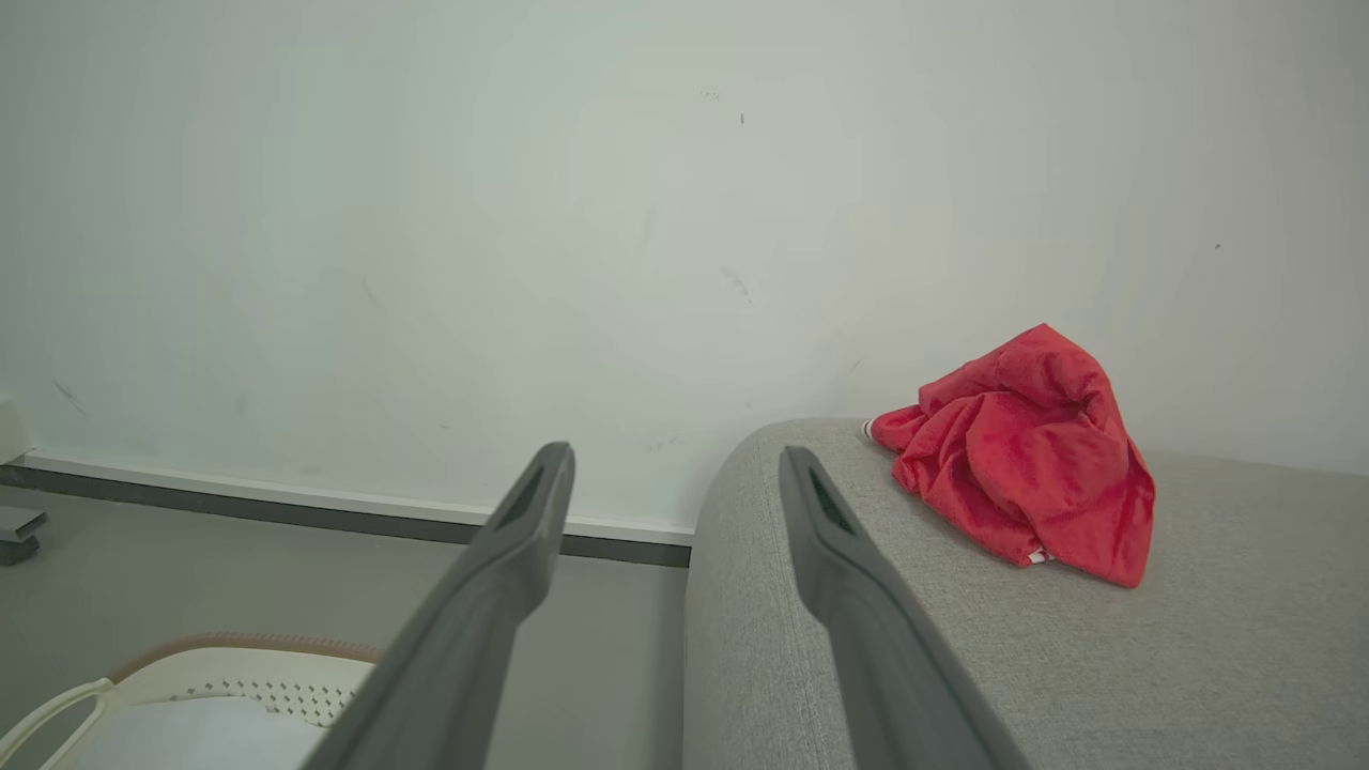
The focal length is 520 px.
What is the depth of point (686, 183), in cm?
54.8
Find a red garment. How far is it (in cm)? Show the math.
Position in the image: (1019, 458)
Edge pixels: (967, 364), (1074, 566)
Size in pixels = √((1074 − 967)² + (566 − 364)²) = 229 px
True size ≈ 14.7 cm
Depth = focal length × true size ÷ size in pixels = 520 × 14.7 ÷ 229 = 33.4 cm
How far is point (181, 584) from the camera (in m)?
0.65
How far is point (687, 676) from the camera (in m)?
0.46
